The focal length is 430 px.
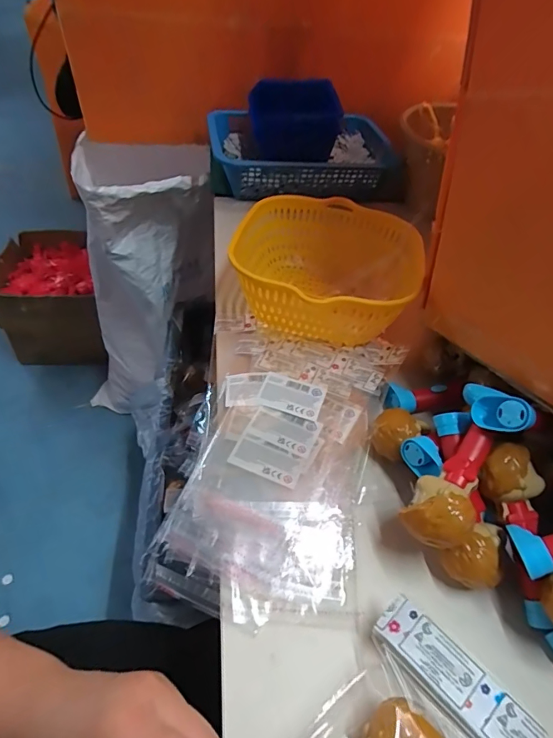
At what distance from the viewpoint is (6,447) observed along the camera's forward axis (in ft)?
3.839

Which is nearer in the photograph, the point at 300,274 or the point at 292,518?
the point at 292,518

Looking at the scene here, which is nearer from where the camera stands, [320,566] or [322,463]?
[320,566]

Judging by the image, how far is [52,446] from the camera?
1.178 meters

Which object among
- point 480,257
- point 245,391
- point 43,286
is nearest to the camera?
point 480,257

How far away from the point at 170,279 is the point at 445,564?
75.8 centimetres

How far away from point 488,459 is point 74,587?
1014 mm

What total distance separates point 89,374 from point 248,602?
1184 millimetres

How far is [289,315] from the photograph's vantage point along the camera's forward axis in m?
0.421

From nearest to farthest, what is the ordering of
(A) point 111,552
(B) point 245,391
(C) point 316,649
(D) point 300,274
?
(C) point 316,649, (B) point 245,391, (D) point 300,274, (A) point 111,552

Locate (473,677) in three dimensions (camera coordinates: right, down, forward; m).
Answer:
(0.118, 0.184, 0.258)

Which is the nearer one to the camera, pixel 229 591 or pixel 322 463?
pixel 229 591

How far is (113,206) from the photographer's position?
70.4cm

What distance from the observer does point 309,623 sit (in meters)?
0.293

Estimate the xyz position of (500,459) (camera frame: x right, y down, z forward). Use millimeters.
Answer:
(162, 66, 313)

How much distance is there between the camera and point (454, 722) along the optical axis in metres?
0.251

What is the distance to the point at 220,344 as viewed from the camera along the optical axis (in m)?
0.456

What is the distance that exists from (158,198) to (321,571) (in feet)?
2.136

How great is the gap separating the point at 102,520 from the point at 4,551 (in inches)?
9.02

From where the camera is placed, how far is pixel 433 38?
69.2cm

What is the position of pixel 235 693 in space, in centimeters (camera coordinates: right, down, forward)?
(-2.5, 19.9, 26.4)

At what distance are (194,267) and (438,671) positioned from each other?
0.845 m

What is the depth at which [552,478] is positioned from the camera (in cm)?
32.8
